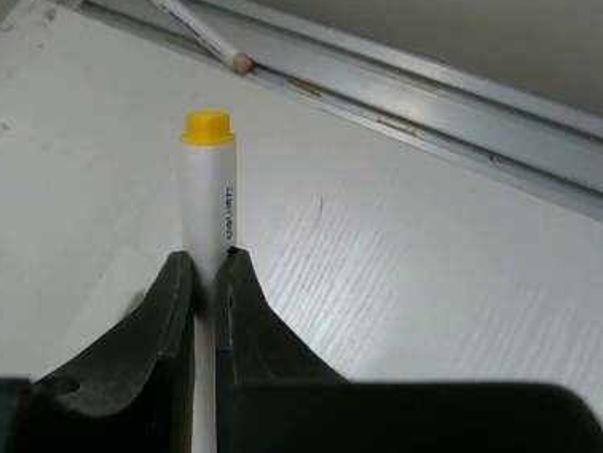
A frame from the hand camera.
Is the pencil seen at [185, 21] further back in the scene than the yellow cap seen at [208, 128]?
yes
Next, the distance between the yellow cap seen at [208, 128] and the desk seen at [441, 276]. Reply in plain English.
About 20.3 centimeters apart.
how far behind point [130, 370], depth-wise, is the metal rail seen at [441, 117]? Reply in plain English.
Something like 27.5 centimeters.
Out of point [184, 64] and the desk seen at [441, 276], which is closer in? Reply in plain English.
The desk seen at [441, 276] is nearer.
